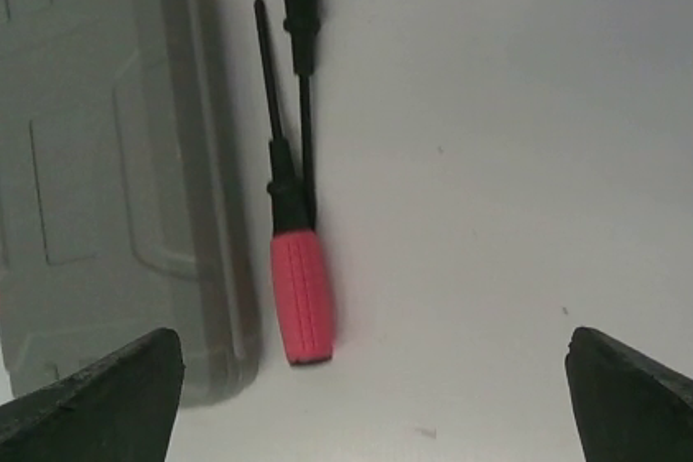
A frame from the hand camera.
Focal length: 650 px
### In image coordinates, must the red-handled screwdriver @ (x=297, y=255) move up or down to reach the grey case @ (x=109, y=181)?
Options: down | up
up

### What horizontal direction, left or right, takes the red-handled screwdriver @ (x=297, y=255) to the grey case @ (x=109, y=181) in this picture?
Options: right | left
left

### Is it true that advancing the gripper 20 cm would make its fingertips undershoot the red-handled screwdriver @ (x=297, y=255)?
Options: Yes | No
No

